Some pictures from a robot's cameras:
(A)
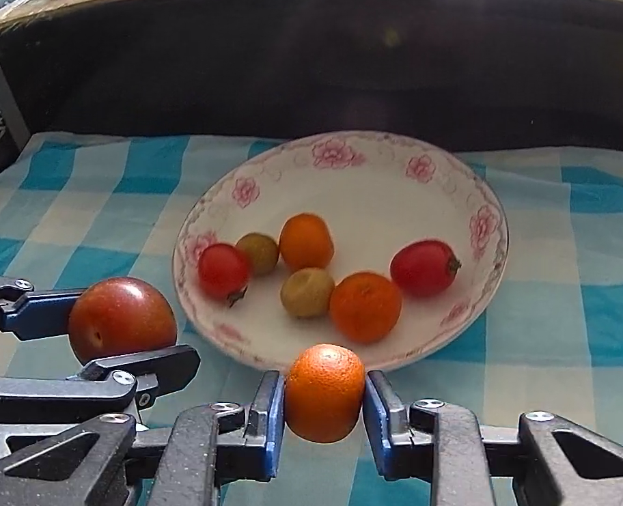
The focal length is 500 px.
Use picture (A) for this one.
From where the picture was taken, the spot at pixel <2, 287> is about 15.8 centimeters away.
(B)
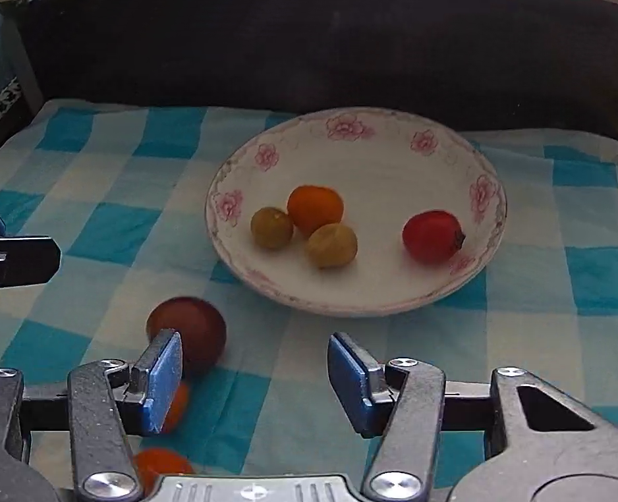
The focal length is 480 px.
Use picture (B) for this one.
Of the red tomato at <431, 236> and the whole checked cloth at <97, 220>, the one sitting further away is the whole checked cloth.
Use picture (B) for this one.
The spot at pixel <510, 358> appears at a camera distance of 24.0 centimeters.
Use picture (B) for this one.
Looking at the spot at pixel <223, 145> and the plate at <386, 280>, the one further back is the spot at pixel <223, 145>.
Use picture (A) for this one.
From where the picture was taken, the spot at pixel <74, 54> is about 36.2 centimeters away.
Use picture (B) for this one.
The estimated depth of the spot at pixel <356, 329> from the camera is 26.4 centimeters.
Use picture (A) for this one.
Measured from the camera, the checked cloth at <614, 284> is 25.0 centimeters away.
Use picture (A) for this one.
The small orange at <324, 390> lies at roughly 12.7 centimeters from the camera.
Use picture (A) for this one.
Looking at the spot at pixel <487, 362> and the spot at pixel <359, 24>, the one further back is the spot at pixel <359, 24>.
